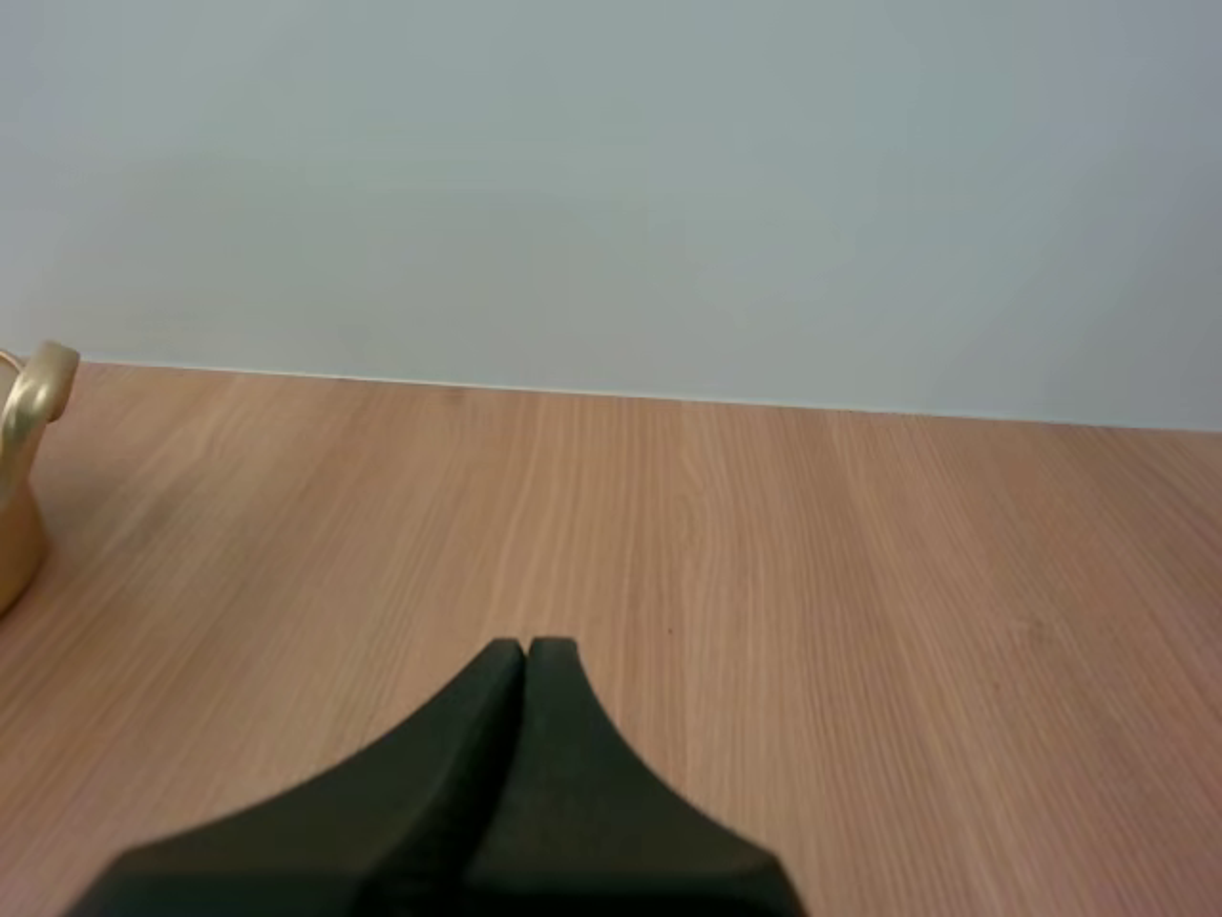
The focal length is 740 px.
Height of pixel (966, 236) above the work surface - 10.3 cm
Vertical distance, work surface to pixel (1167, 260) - 9.6 cm
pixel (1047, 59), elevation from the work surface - 18.2 cm
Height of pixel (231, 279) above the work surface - 6.0 cm
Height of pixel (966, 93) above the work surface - 16.7 cm
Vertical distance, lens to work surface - 22.0 cm
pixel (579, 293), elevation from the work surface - 6.2 cm
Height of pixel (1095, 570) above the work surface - 0.0 cm
